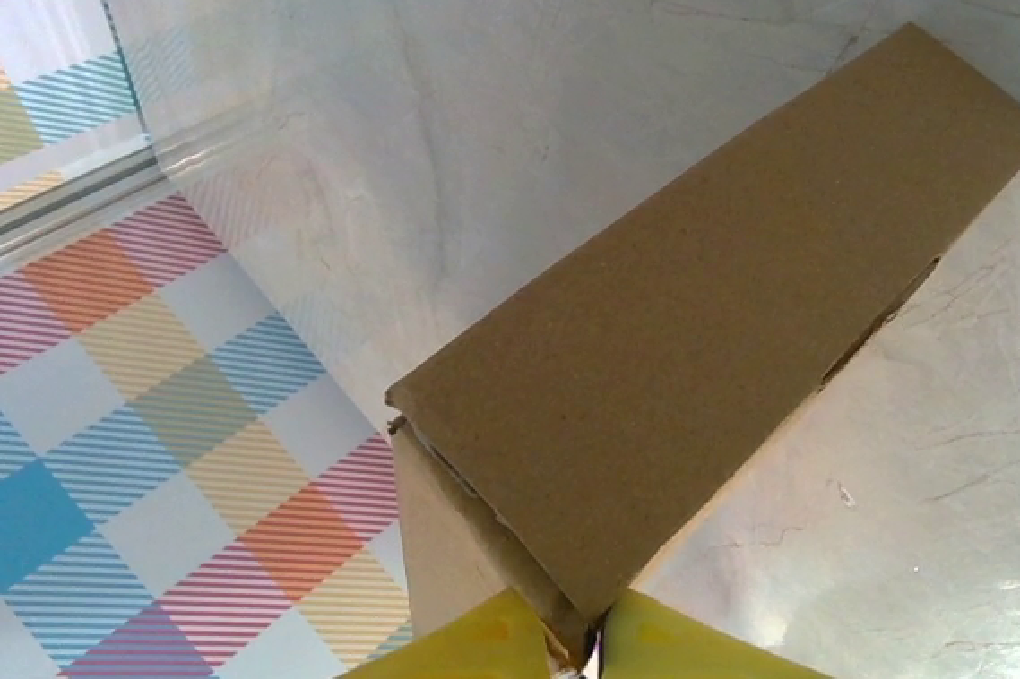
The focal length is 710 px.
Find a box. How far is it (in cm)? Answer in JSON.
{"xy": [583, 421], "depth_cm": 9.4}
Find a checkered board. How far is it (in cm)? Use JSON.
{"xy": [201, 556], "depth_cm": 67.8}
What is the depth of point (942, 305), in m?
0.182
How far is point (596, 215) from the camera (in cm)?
26.2
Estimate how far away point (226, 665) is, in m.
0.658
